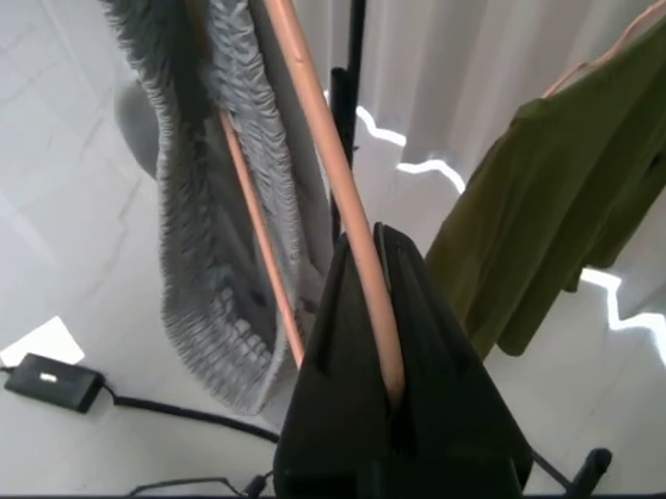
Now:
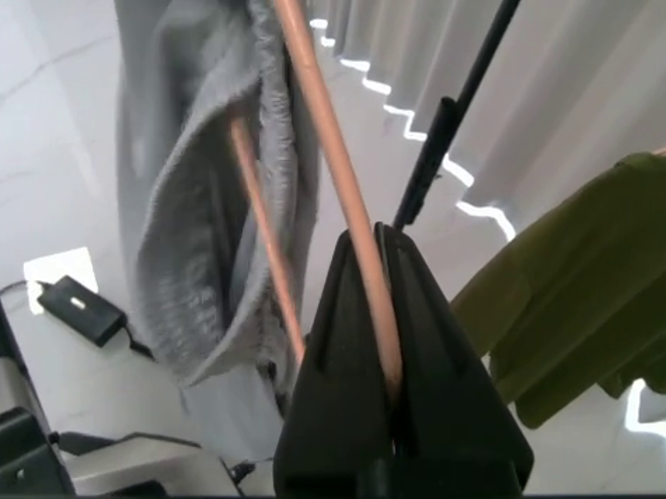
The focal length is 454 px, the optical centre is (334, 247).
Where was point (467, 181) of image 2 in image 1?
[400, 142]
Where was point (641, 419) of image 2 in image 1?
[622, 317]
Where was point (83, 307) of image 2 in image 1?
[55, 379]
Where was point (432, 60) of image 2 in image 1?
[332, 34]
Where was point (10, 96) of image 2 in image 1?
out of view
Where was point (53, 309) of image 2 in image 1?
[24, 390]
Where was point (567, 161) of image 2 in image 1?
[485, 96]
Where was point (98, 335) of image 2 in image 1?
[78, 402]
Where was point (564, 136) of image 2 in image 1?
[475, 73]
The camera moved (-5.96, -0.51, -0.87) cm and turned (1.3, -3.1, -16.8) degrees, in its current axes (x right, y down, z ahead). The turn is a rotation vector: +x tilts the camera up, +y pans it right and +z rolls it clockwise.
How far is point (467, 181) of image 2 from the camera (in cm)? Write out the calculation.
Match in image 1: (400, 142)
Lens distortion: small
Without the rotation = (400, 142) rotated by (-1.3, 3.1, 16.8) degrees = (451, 179)
Parallax in x = 451 - 467 = -16 px
Pixels from centre = 451 - 334 = 117 px
Depth = (focal length * move right - pixels from centre * move ahead) / parallax = (454 * (-5.96) - 117 * (-0.87)) / (-16) = (-2705.84 - (-101.79)) / (-16) = -2604.05 / (-16) = 162.8 cm
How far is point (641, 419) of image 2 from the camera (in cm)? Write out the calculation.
Match in image 1: (622, 317)
Lens distortion: too large to triangulate
Depth by eye: about 119.6 cm
